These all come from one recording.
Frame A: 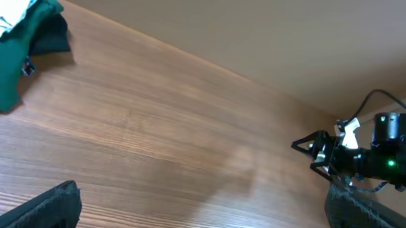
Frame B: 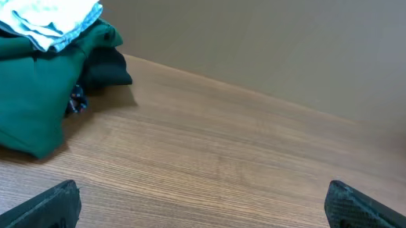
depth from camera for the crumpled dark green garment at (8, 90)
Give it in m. Estimated at 0.279 meters.
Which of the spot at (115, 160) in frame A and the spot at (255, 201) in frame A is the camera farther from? The spot at (255, 201) in frame A, by depth.
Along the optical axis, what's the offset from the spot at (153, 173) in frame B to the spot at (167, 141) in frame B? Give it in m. By about 0.059 meters.
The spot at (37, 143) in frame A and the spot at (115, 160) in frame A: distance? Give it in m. It's about 0.142 meters.
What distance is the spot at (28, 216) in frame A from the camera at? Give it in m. I'd say 0.070 meters.
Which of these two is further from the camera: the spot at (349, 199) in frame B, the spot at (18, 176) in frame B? I think the spot at (18, 176) in frame B.
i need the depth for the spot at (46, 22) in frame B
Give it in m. Estimated at 0.313 meters.
